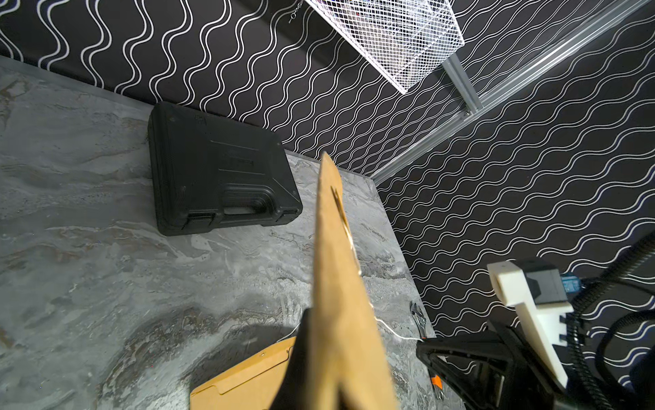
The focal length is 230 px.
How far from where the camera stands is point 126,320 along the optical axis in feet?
0.84

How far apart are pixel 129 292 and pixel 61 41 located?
1.120 ft

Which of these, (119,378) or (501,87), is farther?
(501,87)

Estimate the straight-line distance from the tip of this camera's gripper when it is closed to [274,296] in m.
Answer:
0.33

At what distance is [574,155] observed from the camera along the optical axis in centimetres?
55.7

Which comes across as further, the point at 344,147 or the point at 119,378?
the point at 344,147

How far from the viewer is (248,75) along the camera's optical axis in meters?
0.44

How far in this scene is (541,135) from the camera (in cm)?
60.7

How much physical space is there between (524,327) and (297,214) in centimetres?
33.8

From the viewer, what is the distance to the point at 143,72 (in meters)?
0.38

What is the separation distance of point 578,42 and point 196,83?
2.966 feet

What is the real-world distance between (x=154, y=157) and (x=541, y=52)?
91.7 cm

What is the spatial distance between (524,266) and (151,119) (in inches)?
19.56

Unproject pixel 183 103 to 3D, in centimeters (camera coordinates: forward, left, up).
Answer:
(44.2, 26.8, 16.3)

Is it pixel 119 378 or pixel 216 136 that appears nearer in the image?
pixel 119 378

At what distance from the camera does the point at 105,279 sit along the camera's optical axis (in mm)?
259

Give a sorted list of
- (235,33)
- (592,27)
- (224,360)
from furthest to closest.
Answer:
1. (592,27)
2. (235,33)
3. (224,360)

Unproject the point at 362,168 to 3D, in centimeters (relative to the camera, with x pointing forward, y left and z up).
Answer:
(86.8, -14.9, 9.0)

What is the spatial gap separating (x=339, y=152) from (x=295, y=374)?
2.272 feet

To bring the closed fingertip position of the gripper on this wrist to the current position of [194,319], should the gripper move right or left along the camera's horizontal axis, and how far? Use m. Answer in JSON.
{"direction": "left", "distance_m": 0.167}

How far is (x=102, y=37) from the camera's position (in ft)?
1.07

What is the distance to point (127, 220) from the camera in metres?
0.30

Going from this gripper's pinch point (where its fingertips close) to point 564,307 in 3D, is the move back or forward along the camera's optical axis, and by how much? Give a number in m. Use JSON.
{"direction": "forward", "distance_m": 0.104}

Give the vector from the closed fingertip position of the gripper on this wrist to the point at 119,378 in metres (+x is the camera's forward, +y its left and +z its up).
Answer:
(0.138, 0.207, -0.126)

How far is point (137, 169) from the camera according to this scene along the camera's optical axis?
0.33m

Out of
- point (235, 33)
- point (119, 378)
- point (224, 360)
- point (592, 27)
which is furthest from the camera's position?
point (592, 27)

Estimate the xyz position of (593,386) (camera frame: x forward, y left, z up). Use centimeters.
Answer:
(18.5, -21.8, -14.5)
